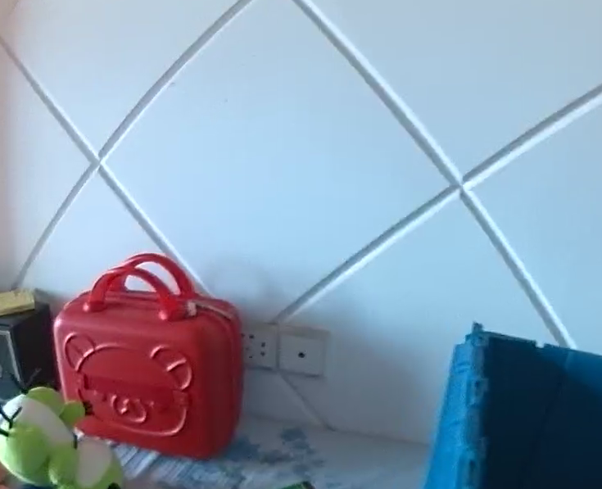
### Is the gap between the camera and the spot at <126, 341> smaller than 20 in?
no

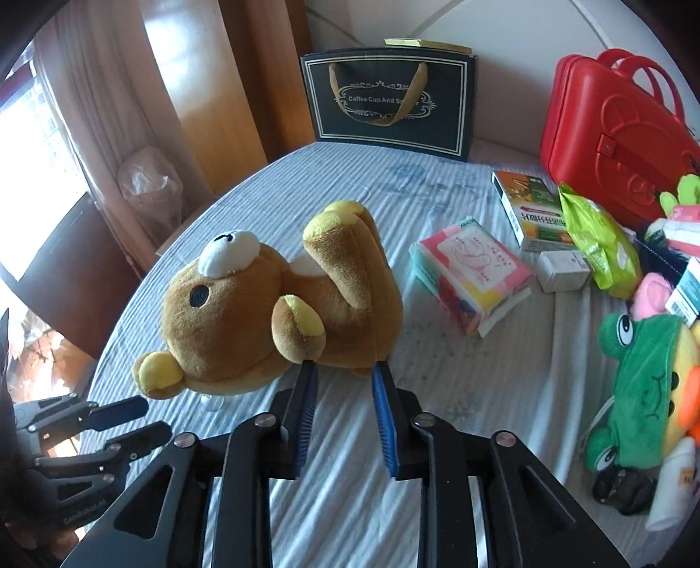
### Is the gap between the camera and the spot at <318, 464> smaller than 3 in?
no

